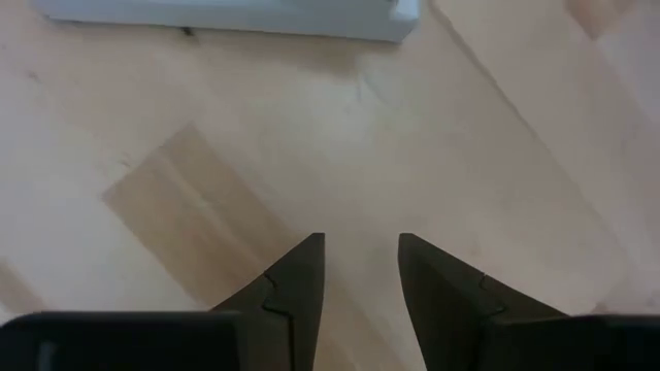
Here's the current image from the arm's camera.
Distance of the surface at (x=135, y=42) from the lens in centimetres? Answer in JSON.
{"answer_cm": 10.4}
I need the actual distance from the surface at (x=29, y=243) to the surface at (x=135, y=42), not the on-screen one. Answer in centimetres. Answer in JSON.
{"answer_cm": 6.8}
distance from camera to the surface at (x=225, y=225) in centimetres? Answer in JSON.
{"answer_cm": 10.7}
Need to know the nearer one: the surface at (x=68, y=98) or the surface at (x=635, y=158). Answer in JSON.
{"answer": "surface at (x=68, y=98)"}
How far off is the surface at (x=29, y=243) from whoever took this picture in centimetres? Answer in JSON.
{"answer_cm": 9.8}
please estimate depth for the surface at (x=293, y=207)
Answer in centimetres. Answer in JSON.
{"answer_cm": 11.1}
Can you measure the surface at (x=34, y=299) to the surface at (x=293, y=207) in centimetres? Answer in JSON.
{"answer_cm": 8.1}
